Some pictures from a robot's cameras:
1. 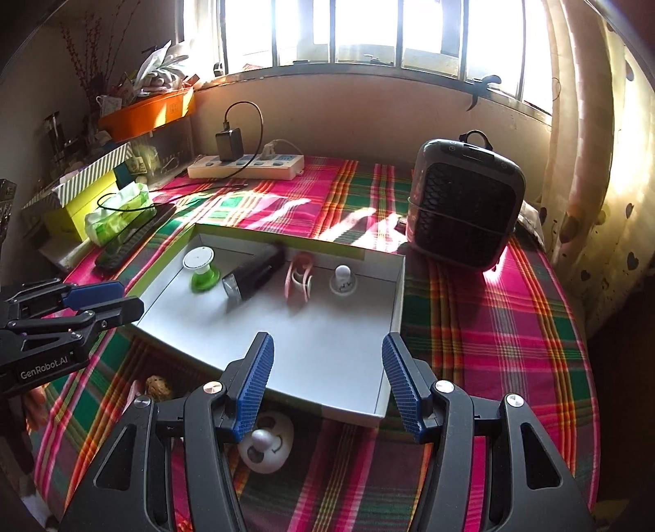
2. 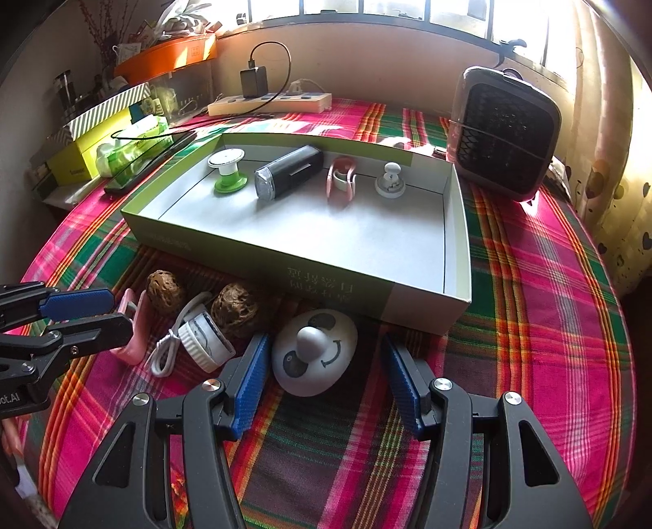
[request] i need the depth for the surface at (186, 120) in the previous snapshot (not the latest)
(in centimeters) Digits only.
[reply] 49.2
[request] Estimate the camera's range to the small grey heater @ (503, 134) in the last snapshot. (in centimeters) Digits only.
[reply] 16.5
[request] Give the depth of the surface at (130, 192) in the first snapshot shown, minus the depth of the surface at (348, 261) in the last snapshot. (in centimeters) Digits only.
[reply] 17.8
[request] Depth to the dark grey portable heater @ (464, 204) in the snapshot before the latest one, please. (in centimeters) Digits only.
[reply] 20.5
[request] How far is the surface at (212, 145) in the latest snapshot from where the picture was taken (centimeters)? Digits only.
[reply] 22.1
